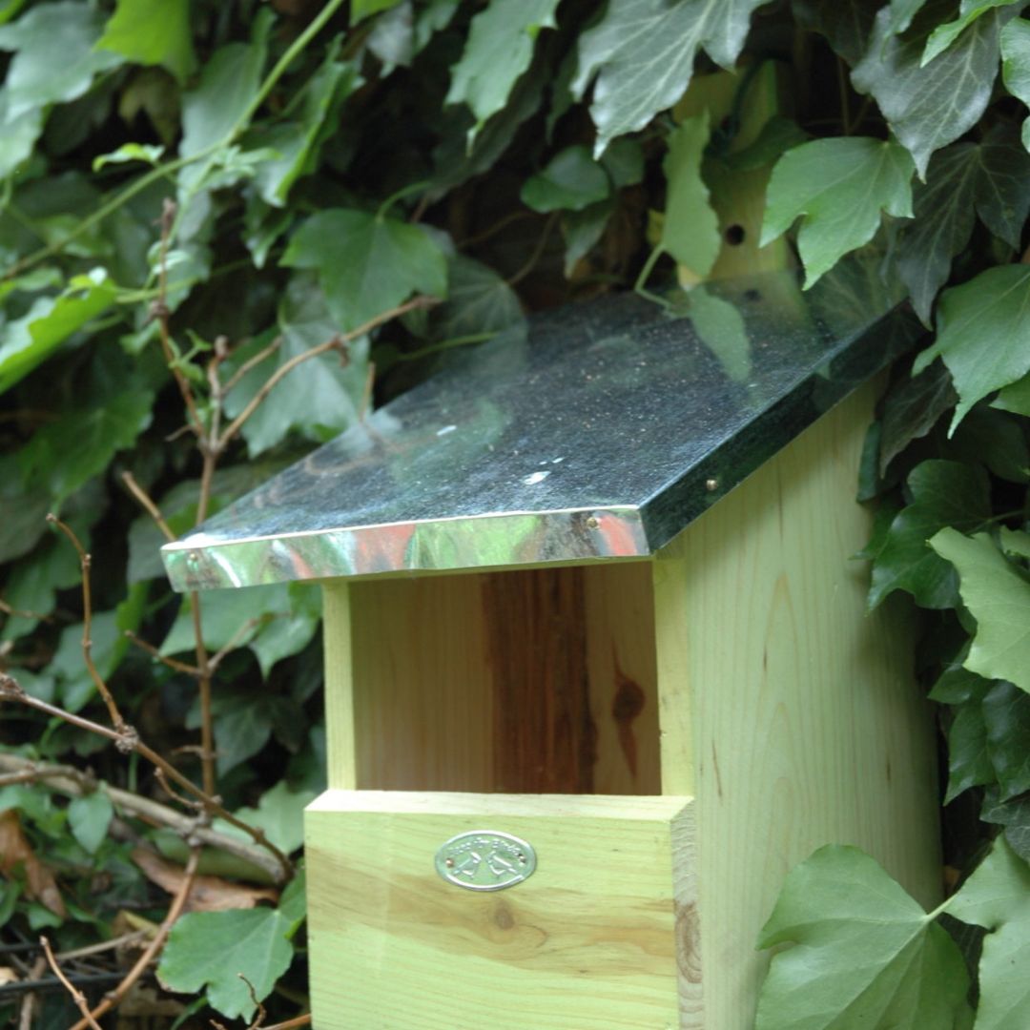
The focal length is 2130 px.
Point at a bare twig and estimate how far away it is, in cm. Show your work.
Position in the image: (165, 317)
Edges: (165, 198), (197, 436)
Apparent span = sqrt((197 - 165)^2 + (436 - 198)^2) = 240 px
Actual span ≈ 9.8 cm
Depth = focal length * actual span / apparent span = 2130 * 9.8 / 240 = 87.0 cm
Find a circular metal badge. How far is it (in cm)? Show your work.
Position in the image: (485, 860)
Edges: (436, 860), (536, 860)
Apparent span = 536 - 436 = 100 px
Actual span ≈ 3.1 cm
Depth = focal length * actual span / apparent span = 2130 * 3.1 / 100 = 66.0 cm
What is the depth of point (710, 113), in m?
0.85
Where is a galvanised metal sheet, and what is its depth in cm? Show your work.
Position in the image: (559, 435)
Edges: (173, 574), (910, 317)
Apparent span = sqrt((910 - 173)^2 + (574 - 317)^2) = 781 px
Actual span ≈ 25.3 cm
Depth = focal length * actual span / apparent span = 2130 * 25.3 / 781 = 69.0 cm
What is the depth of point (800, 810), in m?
0.70
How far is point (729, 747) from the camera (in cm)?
66.5
